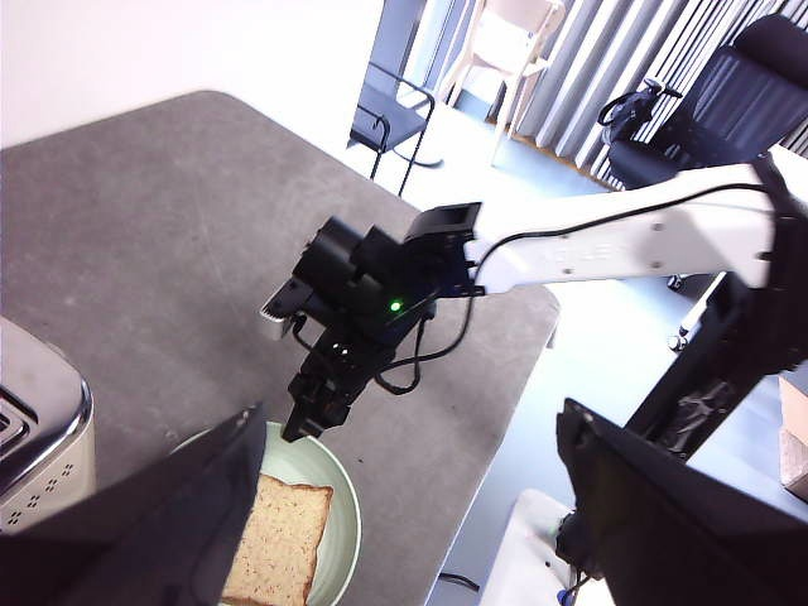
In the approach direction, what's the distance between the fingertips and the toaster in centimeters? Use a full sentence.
The forward distance from the fingertips along the gripper's pointing direction to the toaster is 21.5 cm.
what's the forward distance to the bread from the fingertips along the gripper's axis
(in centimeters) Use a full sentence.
Along where the gripper points, the separation between its tips and the bread is 25.8 cm.
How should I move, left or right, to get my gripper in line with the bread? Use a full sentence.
Horizontally, the bread is offset from the gripper to the left.
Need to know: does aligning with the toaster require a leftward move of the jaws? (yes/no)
yes
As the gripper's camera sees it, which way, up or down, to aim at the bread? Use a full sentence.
For pointing at the bread, the required shift in the wrist image is down.
